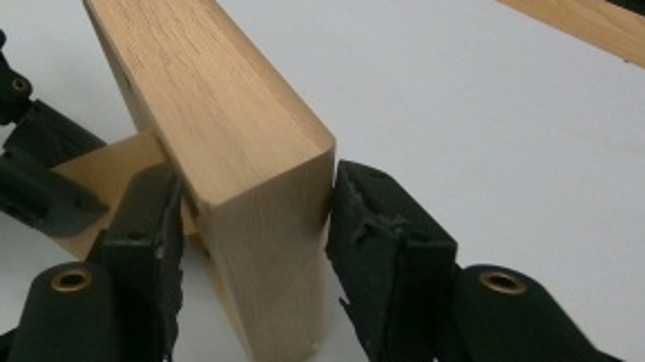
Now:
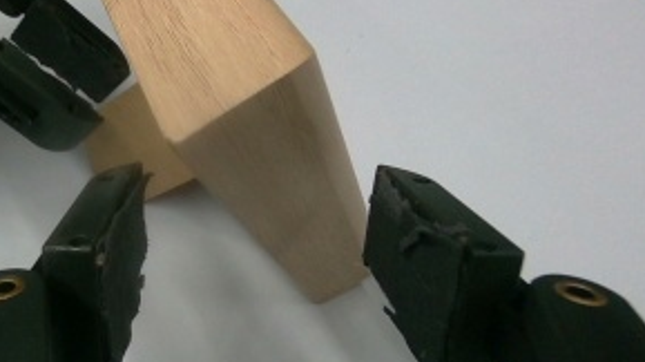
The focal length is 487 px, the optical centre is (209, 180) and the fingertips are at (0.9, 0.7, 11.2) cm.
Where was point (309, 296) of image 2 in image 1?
out of view
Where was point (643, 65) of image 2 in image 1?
[571, 109]
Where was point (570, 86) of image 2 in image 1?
[507, 132]
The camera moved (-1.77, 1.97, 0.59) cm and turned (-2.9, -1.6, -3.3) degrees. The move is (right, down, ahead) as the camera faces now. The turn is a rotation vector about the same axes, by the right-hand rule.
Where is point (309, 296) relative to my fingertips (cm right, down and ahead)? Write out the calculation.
Same point in image 1: out of view, so can't triangulate
Estimated depth ≈ 17.2 cm
Right of the camera = (x - centre x) × depth / focal length = (309 - 209) × 17.2 / 487 = 3.5 cm
Down from the camera = (y - centre y) × depth / focal length = (296 - 180) × 17.2 / 487 = 4.1 cm
Offset = (right, down, depth) - fingertips = (3.5, 4.1, 17.2) - (0.9, 0.7, 11.2) = (2.6, 3.4, 6.0) cm
Is that point where the fingertips would close? no
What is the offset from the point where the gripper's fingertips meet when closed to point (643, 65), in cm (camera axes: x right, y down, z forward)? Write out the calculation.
Same point in image 1: (571, 109)
Lens distortion: small
Without the rotation = (571, 109) rotated by (2.9, 1.6, 3.3) degrees = (600, 104)
Parallax in x = 600 - 643 = -43 px
Pixels from centre = 600 - 209 = 391 px
Depth = (focal length × move right - pixels from centre × move ahead) / parallax = (487 × (-1.77) - 391 × 0.59) / (-43) = (-861.99 - 230.69) / (-43) = -1092.68 / (-43) = 25.4 cm
Right of the camera ≈ 22.9 cm
Down from the camera ≈ -6.0 cm
Offset = (right, down, depth) - fingertips = (22.9, -6.0, 25.4) - (0.9, 0.7, 11.2) = (22.0, -6.7, 14.2) cm
Is that point where the fingertips would close? no
